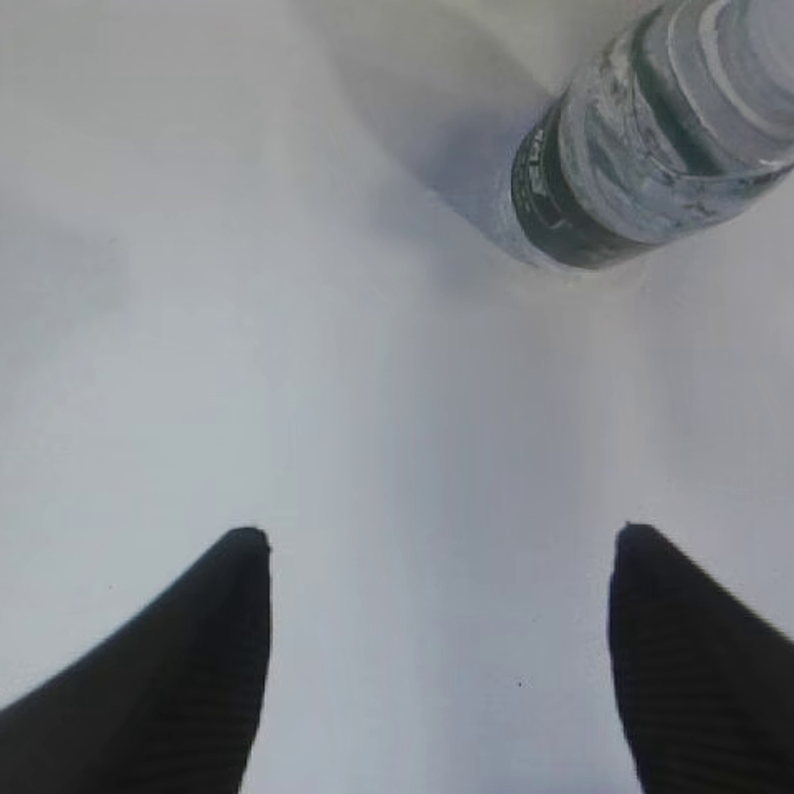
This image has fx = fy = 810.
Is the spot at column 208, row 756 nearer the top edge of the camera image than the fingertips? no
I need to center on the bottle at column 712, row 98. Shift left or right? right
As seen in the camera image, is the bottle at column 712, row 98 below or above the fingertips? above
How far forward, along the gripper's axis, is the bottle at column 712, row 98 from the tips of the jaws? about 0.088 meters
